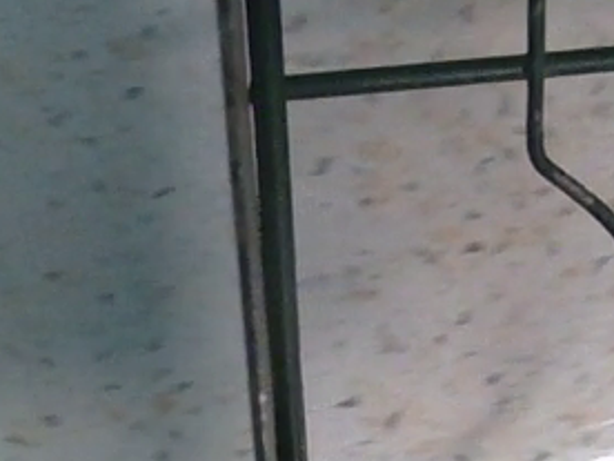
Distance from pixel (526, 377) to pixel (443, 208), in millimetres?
31 millimetres

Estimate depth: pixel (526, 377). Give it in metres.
0.138 metres

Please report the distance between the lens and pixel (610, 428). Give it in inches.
5.5 inches

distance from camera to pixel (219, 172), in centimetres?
13.2 centimetres

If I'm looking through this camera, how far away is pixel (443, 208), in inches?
5.3 inches

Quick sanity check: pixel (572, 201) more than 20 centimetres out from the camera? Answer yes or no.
No

